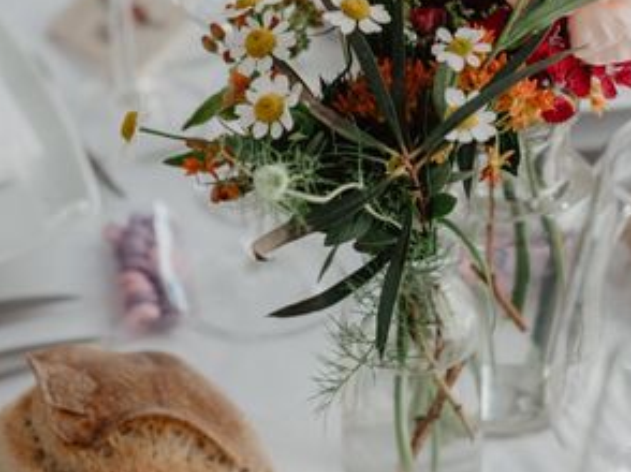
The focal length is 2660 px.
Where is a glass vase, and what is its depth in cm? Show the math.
Position in the image: (524, 271)
Endpoints: (505, 434), (544, 127)
Size in pixels = √((544 − 505)² + (434 − 127)²) = 309 px
Real size ≈ 10.9 cm
Depth = focal length × real size / size in pixels = 2660 × 10.9 / 309 = 93.8 cm
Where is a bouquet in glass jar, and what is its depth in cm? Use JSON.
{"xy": [408, 91], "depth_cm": 83.5}
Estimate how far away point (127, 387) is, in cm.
91.2
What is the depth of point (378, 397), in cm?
90.6
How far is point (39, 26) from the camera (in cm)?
120.3
